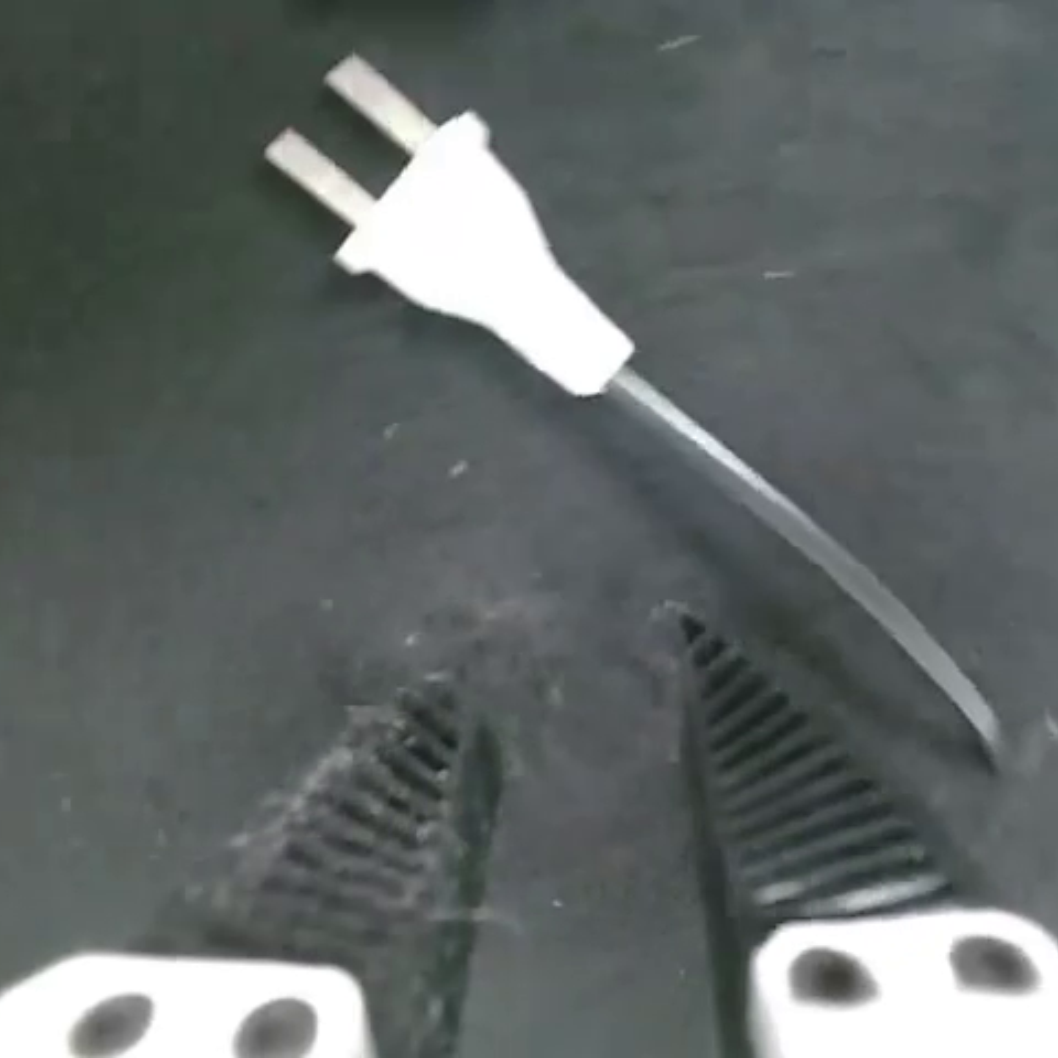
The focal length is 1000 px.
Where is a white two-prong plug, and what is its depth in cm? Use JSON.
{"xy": [455, 236], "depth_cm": 14.6}
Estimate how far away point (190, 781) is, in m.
0.166
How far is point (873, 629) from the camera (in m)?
0.186
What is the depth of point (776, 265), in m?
0.158
